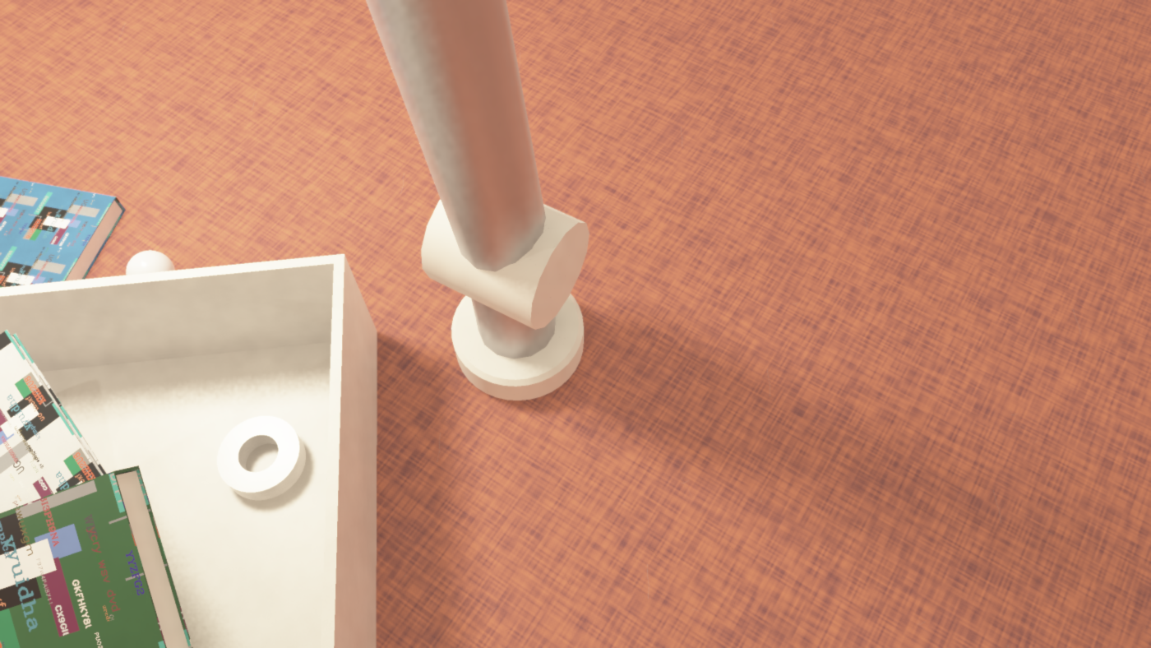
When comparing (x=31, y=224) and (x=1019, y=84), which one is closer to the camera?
(x=31, y=224)

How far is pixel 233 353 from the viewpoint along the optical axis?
2.508 feet

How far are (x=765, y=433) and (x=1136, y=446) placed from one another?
299 millimetres

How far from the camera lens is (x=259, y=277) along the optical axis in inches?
26.53

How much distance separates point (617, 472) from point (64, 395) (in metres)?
0.473

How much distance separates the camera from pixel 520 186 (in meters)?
0.530

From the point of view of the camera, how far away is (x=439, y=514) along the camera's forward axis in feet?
2.272

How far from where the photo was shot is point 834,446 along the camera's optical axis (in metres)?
0.716

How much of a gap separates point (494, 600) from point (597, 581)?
0.257 feet

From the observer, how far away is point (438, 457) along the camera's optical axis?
28.20 inches

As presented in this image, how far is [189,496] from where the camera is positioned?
70.0 centimetres

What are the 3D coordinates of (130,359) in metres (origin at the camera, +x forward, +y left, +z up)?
(0.757, 0.384, -0.031)

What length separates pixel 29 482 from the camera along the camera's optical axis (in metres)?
0.572

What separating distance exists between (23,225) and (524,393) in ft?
1.641

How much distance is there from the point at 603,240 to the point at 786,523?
0.998 ft

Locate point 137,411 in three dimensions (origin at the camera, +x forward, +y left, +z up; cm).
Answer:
(73.8, 36.8, -7.3)

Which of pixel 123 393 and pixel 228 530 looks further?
pixel 123 393

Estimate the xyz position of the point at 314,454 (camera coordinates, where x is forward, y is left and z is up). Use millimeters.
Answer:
(716, 213, -106)

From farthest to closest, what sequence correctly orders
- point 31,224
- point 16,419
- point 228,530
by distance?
point 31,224
point 228,530
point 16,419

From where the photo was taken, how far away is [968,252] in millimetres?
810

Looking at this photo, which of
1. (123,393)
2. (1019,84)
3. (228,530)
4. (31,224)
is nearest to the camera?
(228,530)

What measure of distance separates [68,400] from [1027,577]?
0.783 metres
